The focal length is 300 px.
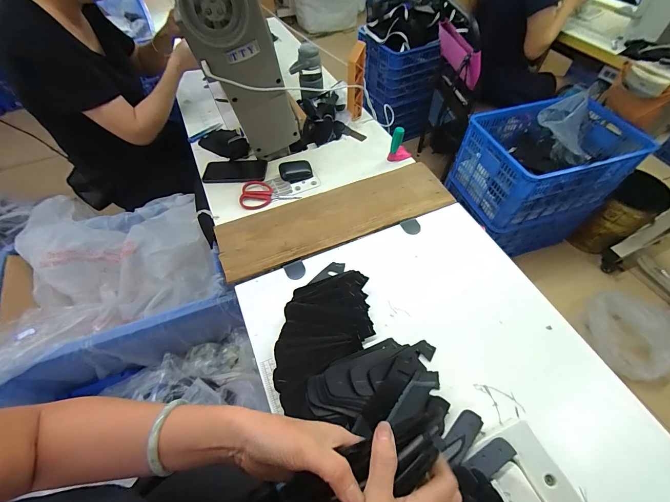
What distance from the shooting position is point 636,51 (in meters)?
1.285

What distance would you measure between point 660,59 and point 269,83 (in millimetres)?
1593

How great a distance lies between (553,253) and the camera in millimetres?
1877

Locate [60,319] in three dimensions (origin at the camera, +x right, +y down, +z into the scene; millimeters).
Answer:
(-779, 194, 859)

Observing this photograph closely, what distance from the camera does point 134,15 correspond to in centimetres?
169.1

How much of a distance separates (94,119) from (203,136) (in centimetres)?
28.9

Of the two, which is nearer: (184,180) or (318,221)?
(318,221)

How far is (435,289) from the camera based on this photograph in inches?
24.15

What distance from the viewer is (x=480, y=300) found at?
1.960 feet

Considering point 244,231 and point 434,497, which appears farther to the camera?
point 244,231

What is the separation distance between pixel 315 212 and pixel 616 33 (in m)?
1.861

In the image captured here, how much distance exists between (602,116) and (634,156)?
13.54 inches

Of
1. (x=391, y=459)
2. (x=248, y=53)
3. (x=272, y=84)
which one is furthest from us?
(x=272, y=84)

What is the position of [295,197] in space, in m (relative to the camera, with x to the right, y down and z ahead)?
(-0.102, -0.139, 0.785)

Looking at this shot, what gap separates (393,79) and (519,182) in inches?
49.59

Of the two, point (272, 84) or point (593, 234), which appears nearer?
point (272, 84)

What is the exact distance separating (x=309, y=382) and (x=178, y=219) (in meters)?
0.675

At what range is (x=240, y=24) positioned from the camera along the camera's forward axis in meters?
0.573

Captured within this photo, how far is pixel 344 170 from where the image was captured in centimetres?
84.0

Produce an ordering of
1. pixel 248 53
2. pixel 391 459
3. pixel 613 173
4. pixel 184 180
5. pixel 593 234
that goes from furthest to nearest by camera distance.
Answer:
pixel 593 234 > pixel 613 173 > pixel 184 180 > pixel 248 53 > pixel 391 459

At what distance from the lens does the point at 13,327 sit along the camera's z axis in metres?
0.833

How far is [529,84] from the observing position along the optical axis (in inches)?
65.32

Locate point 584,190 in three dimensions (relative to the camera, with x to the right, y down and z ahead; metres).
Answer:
(1.130, -0.273, 1.369)
